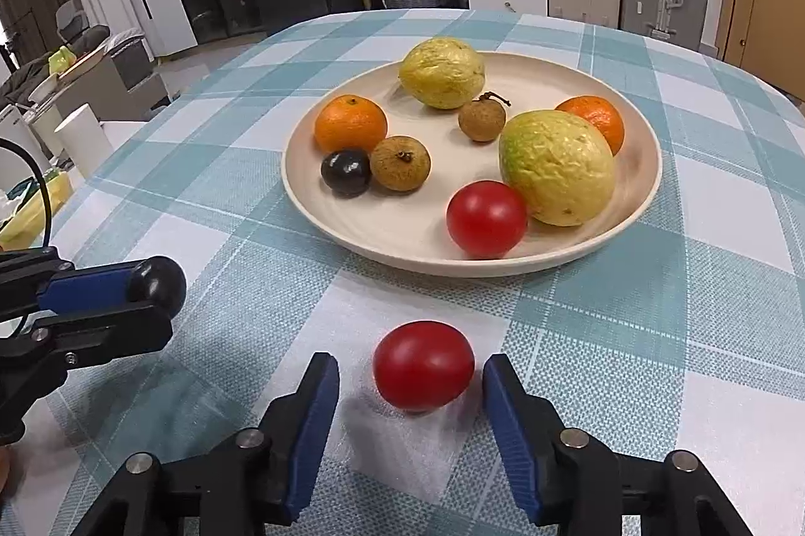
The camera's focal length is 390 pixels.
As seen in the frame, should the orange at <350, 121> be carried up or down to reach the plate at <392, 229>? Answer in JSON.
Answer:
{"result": "down"}
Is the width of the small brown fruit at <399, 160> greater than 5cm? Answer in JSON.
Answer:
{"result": false}
